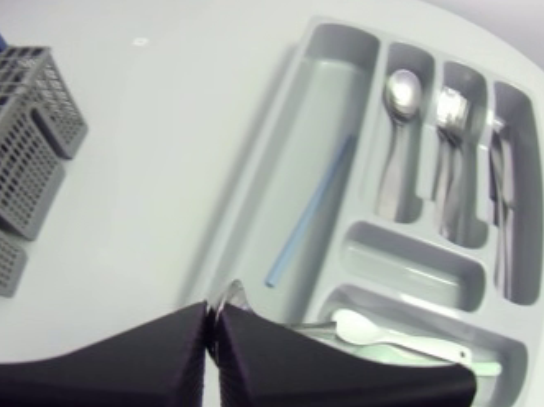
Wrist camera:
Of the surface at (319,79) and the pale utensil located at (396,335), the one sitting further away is the surface at (319,79).
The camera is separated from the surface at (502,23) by 21.1 in.
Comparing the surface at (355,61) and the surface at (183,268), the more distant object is the surface at (355,61).
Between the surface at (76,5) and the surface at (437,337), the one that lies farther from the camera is the surface at (76,5).
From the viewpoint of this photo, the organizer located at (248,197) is 11.8 in away.
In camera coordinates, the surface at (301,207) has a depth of 13.1 in.
